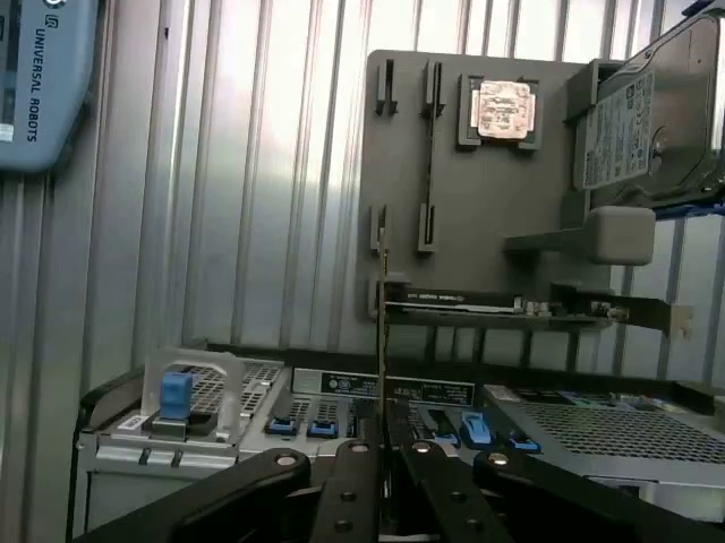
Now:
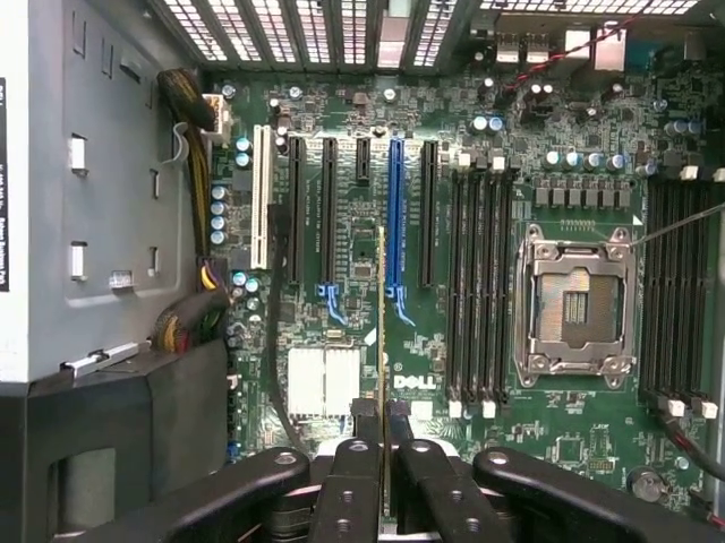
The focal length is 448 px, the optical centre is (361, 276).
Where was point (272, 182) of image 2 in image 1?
hidden
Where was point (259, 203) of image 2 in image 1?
hidden
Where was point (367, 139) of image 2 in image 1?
hidden
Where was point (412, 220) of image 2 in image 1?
hidden
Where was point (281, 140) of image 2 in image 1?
hidden
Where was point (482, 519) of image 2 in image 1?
on the gripper
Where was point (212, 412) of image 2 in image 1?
out of view
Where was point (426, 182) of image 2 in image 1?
hidden
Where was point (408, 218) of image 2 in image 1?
hidden
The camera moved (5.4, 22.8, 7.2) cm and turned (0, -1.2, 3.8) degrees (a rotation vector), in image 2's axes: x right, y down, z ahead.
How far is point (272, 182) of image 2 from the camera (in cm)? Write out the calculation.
In image 1: hidden, so can't triangulate
Depth ≈ 27.9 cm
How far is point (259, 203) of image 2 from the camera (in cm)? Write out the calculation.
In image 1: hidden, so can't triangulate
Depth ≈ 26.8 cm
